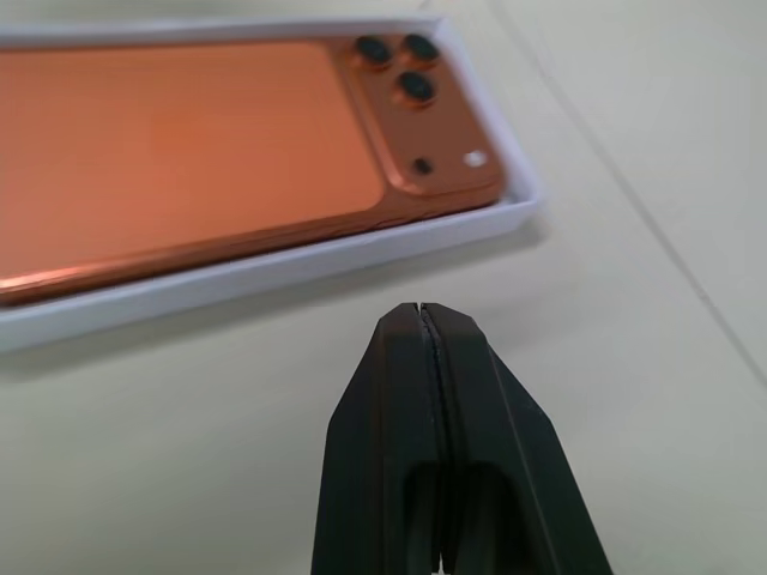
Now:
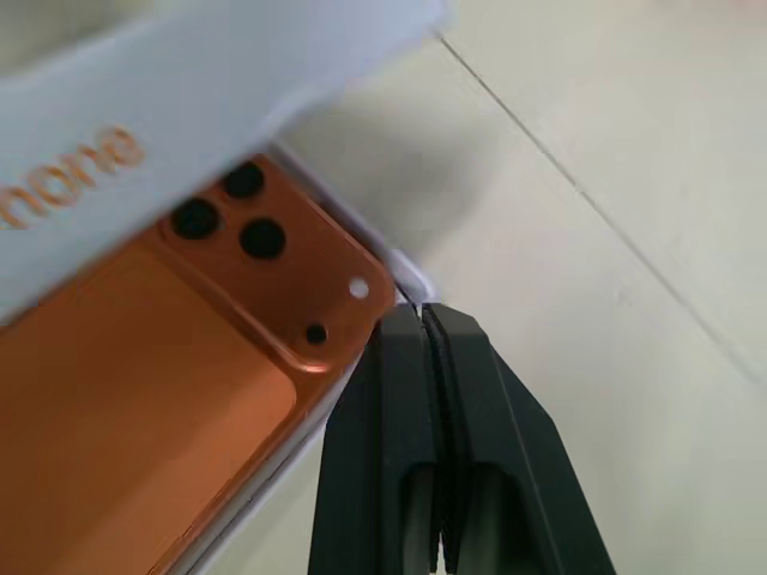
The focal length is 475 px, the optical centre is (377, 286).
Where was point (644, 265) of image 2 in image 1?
out of view
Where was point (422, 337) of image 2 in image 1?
on the gripper
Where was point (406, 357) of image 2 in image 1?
on the gripper
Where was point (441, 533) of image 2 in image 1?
on the gripper
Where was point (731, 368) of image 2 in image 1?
out of view
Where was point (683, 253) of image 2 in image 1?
out of view
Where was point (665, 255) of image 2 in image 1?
out of view
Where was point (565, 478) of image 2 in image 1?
on the gripper
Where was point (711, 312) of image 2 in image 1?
out of view
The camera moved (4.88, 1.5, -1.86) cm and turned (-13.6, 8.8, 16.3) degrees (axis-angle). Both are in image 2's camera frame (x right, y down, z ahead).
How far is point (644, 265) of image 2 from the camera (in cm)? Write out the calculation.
Same point in image 1: out of view, so can't triangulate
Depth: about 21.7 cm
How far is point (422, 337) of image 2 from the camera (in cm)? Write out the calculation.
Same point in image 1: it moves with the camera, so can't triangulate
Depth: about 7.8 cm
